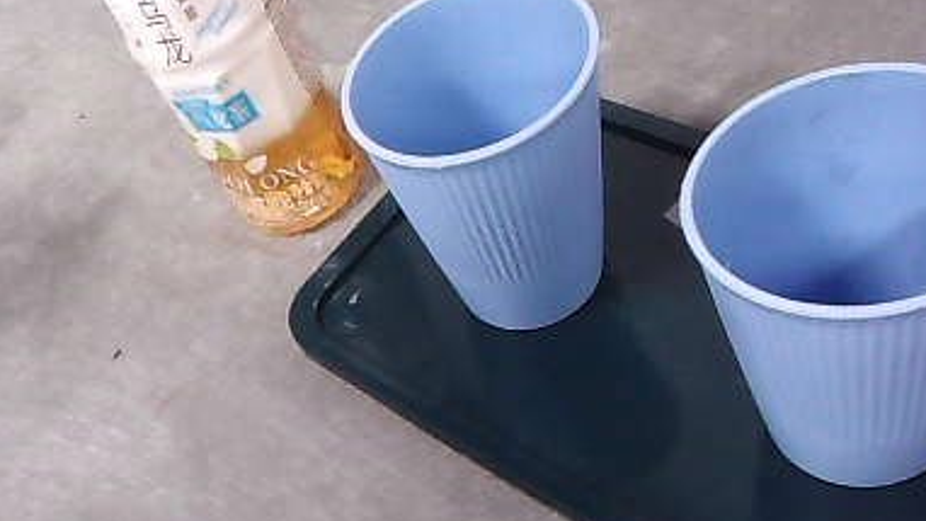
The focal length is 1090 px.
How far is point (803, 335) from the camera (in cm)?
27.2
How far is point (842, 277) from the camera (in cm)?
34.4
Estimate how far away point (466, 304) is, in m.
0.43
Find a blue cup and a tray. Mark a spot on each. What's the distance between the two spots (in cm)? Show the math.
Blue cup: pixel (473, 90), depth ≈ 39.5 cm
Tray: pixel (619, 410), depth ≈ 38.7 cm
Difference across the image ≈ 12.6 cm
Depth difference = 39.5 − 38.7 = 0.8 cm
Straight-line distance = √(difference across the image² + depth difference²) = √(12.6² + 0.8²) = 12.6 cm
